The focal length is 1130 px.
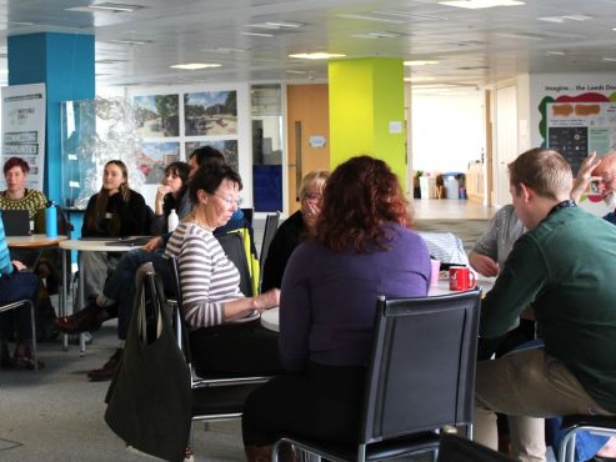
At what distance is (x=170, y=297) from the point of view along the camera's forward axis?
5.72m

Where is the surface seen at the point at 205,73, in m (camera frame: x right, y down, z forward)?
(-1.76, -2.72, 19.42)

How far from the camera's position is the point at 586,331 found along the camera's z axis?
338 centimetres

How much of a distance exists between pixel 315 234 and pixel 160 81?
18404mm

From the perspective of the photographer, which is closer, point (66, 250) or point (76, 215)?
point (66, 250)

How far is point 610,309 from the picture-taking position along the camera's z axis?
336 cm

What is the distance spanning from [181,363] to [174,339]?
80mm

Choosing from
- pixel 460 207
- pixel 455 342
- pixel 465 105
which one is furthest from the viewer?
pixel 465 105

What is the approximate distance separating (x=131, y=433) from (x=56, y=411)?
2336mm

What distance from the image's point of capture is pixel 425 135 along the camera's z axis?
31.8m

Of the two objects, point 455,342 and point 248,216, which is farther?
point 248,216

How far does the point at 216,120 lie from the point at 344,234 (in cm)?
1896

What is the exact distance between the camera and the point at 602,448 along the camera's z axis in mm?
4632

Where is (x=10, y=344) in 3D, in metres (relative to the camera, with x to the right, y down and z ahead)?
(-2.06, 0.78, 7.74)

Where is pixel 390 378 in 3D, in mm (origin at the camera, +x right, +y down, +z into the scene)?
(224, 404, 3103)

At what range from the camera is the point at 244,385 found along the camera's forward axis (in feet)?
13.1

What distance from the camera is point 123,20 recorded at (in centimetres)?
1147

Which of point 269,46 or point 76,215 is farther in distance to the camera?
point 269,46

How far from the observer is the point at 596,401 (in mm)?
3432

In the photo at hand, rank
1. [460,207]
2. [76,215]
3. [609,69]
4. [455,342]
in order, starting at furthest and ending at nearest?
[460,207] > [609,69] > [76,215] > [455,342]

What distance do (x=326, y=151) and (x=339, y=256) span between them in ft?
62.1

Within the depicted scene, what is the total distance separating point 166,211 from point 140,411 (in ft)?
15.1

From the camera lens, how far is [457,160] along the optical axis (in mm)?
31340
